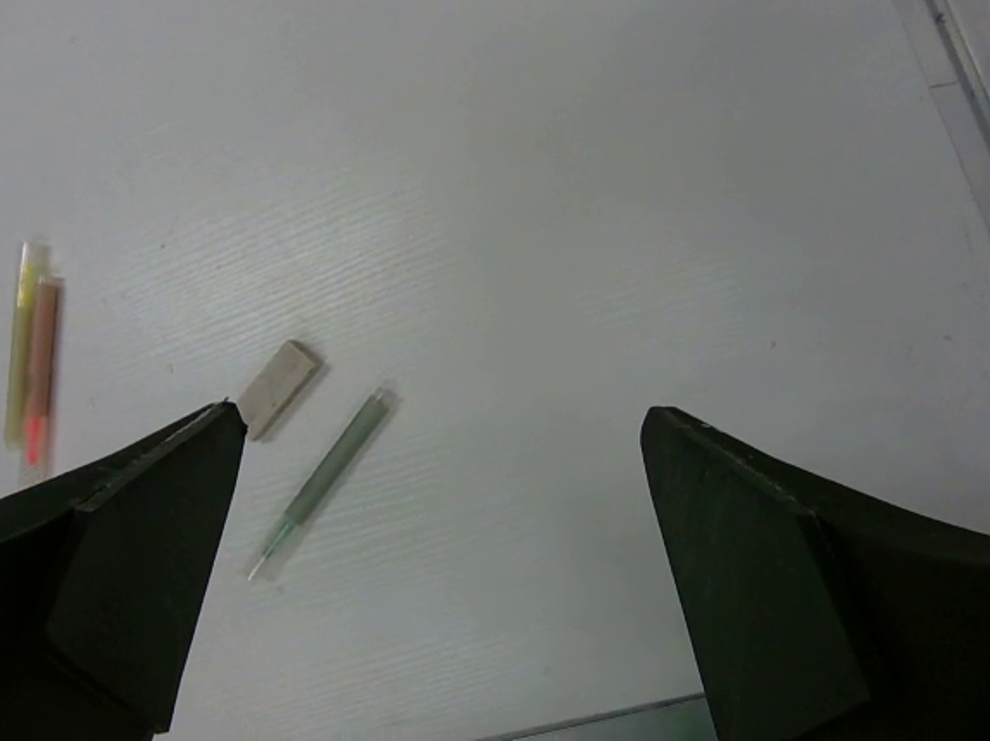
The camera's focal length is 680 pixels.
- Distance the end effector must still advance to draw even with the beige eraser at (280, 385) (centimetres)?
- 12.1 centimetres
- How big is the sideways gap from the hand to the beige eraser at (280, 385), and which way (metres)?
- Left: 0.081 metres
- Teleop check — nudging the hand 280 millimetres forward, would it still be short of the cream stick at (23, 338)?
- No
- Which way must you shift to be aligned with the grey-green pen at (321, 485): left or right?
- Left
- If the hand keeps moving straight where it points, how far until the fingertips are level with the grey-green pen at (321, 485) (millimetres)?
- 81 millimetres
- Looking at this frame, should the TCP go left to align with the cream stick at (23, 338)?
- Yes
